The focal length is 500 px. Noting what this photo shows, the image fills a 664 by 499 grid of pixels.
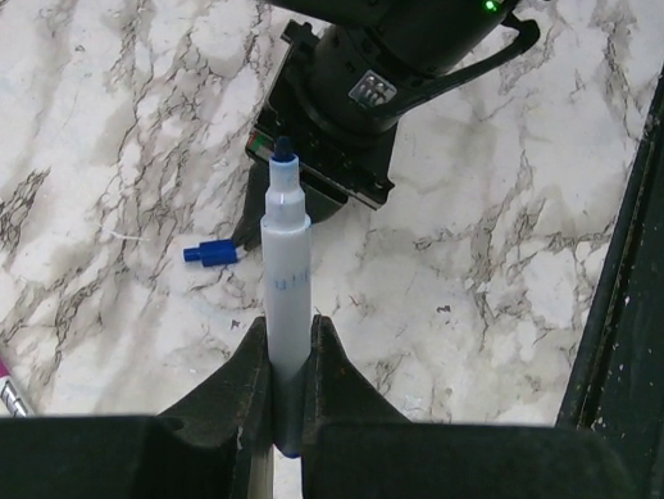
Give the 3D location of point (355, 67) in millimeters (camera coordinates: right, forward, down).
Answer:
(11, 228, -82)

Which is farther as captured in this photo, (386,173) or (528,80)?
(528,80)

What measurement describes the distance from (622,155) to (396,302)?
22.0 cm

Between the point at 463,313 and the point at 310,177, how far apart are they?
14.6cm

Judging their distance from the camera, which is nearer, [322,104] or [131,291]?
[322,104]

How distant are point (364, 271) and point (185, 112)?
174 mm

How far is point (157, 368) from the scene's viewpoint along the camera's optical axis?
0.30 metres

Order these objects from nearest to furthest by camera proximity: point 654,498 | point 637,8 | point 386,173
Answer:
point 386,173
point 654,498
point 637,8

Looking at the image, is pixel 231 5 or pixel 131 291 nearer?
pixel 131 291

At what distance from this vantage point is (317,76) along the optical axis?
24.6cm

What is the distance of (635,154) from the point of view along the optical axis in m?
0.40

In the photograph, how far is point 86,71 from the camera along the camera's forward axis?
369 millimetres

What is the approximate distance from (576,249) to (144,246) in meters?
0.30

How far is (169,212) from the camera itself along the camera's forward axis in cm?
33.7

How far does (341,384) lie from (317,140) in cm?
18.3

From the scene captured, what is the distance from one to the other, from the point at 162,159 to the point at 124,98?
5.9 cm

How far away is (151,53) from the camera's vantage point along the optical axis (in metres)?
0.38

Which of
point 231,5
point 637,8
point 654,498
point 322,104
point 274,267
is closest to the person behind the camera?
point 274,267

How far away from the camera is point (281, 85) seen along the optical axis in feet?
0.84

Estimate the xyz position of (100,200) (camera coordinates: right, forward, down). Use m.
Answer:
(-0.156, 0.335, -0.033)

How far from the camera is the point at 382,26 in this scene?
0.21 meters

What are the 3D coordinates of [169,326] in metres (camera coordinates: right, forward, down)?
(-0.102, 0.311, 0.048)

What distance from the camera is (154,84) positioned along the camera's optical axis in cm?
37.1
